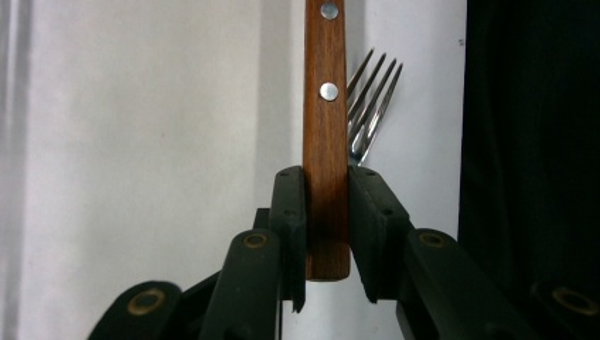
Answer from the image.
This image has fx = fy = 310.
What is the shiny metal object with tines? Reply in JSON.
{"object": "fork"}
The spot at [116, 186] is how far from the camera?
Close to 6.0 inches.
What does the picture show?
A dark gripper holds a riveted wooden handle above a pale surface, with a metal fork partly hidden behind it.
Taking 6 inches as the threshold, is the riveted wooden handle seen at [326, 128] beyond it from the camera? Write 1 for yes and 0 for no.
0
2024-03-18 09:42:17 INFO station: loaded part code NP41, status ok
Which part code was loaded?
The part code loaded was NP41.
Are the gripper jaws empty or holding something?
The gripper jaws are closed around something.
